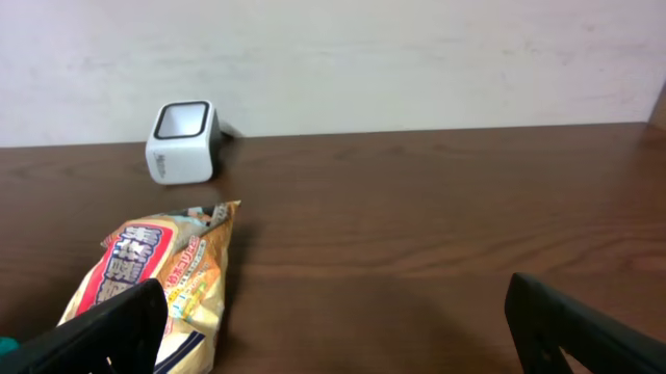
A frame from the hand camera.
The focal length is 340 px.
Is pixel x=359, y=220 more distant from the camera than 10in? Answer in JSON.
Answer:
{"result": true}
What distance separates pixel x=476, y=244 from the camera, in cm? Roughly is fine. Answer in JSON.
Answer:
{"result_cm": 35}
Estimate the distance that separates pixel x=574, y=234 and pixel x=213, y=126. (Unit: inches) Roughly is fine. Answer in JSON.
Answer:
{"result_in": 19}
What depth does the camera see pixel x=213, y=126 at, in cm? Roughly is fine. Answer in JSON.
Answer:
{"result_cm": 50}
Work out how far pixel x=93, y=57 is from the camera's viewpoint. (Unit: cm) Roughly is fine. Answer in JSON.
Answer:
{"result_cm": 54}
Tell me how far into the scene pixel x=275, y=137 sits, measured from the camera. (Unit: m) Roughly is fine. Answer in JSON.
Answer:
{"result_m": 0.62}
